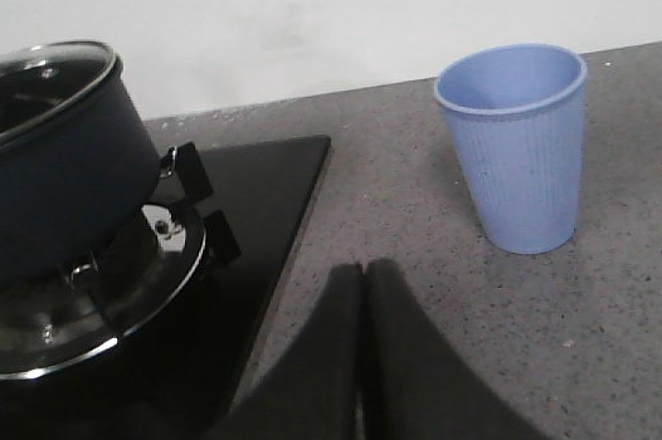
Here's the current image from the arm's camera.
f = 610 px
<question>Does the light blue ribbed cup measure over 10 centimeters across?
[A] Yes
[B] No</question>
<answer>B</answer>
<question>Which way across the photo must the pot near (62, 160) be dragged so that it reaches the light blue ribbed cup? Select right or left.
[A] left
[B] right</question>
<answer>B</answer>
